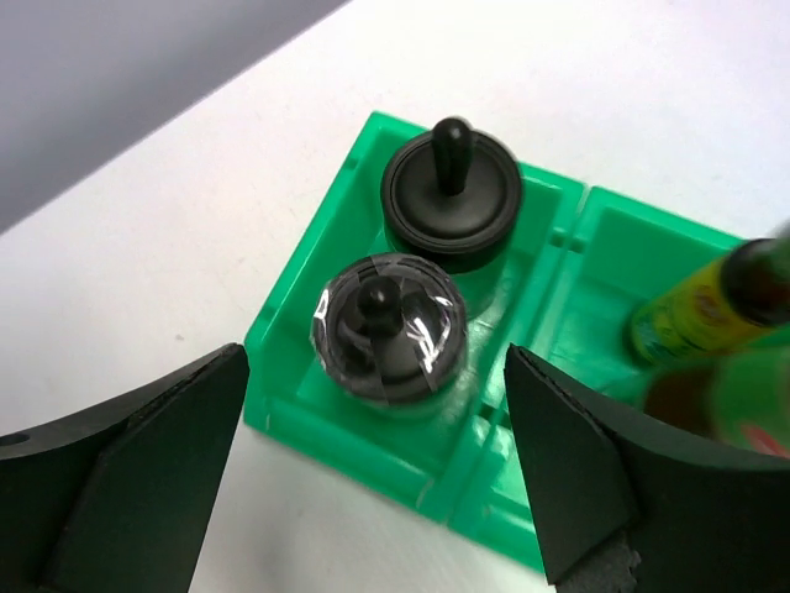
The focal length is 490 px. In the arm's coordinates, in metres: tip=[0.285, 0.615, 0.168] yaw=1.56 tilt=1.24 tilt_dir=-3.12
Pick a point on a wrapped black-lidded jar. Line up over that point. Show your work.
Wrapped black-lidded jar: pixel (388, 329)
Spot straight below the gripper: (386, 379)
Gap right in the image: about 0.002 m
Gap up in the image: about 0.014 m
Image right, in the arm's axes = (cos(yaw), sin(yaw)) = (cos(1.56), sin(1.56)) = (0.011, 1.000)
Image up, in the arm's axes = (-sin(yaw), cos(yaw)) = (-1.000, 0.011)
Move = gap right * image right + gap up * image up = 0.002 * (0.011, 1.000) + 0.014 * (-1.000, 0.011) = (-0.014, 0.002) m
New position = tip + move = (0.285, 0.615) + (-0.014, 0.002) = (0.271, 0.617) m
Distance to move = sqrt((-0.014)^2 + 0.002^2) = 0.014 m
Lined up already (within 0.02 m)? 0.014 < 0.02, so yes
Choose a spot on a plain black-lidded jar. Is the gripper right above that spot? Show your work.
Plain black-lidded jar: pixel (449, 192)
Spot straight below the gripper: (386, 379)
Gap right in the image: about 0.025 m
Gap up in the image: about 0.073 m
Image right, in the arm's axes = (cos(yaw), sin(yaw)) = (cos(1.56), sin(1.56)) = (0.011, 1.000)
Image up, in the arm's axes = (-sin(yaw), cos(yaw)) = (-1.000, 0.011)
Move = gap right * image right + gap up * image up = 0.025 * (0.011, 1.000) + 0.073 * (-1.000, 0.011) = (-0.073, 0.026) m
New position = tip + move = (0.285, 0.615) + (-0.073, 0.026) = (0.212, 0.641) m
Distance to move = sqrt((-0.073)^2 + 0.026^2) = 0.077 m
Lined up (within 0.02 m)? 0.077 >= 0.02, so no
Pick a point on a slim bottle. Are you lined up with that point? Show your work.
Slim bottle: pixel (690, 310)
Spot straight below the gripper: (386, 379)
Gap right in the image: about 0.133 m
Gap up in the image: about 0.036 m
Image right, in the arm's axes = (cos(yaw), sin(yaw)) = (cos(1.56), sin(1.56)) = (0.011, 1.000)
Image up, in the arm's axes = (-sin(yaw), cos(yaw)) = (-1.000, 0.011)
Move = gap right * image right + gap up * image up = 0.133 * (0.011, 1.000) + 0.036 * (-1.000, 0.011) = (-0.035, 0.133) m
New position = tip + move = (0.285, 0.615) + (-0.035, 0.133) = (0.250, 0.748) m
Distance to move = sqrt((-0.035)^2 + 0.133^2) = 0.138 m
Lined up (within 0.02 m)? 0.138 >= 0.02, so no
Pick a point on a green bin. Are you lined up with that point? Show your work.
Green bin: pixel (284, 334)
Spot straight below the gripper: (386, 379)
Gap right in the image: about -0.058 m
Gap up in the image: about 0.033 m
Image right, in the arm's axes = (cos(yaw), sin(yaw)) = (cos(1.56), sin(1.56)) = (0.011, 1.000)
Image up, in the arm's axes = (-sin(yaw), cos(yaw)) = (-1.000, 0.011)
Move = gap right * image right + gap up * image up = -0.058 * (0.011, 1.000) + 0.033 * (-1.000, 0.011) = (-0.034, -0.058) m
New position = tip + move = (0.285, 0.615) + (-0.034, -0.058) = (0.251, 0.557) m
Distance to move = sqrt((-0.034)^2 + (-0.058)^2) = 0.067 m
Lined up (within 0.02 m)? 0.067 >= 0.02, so no
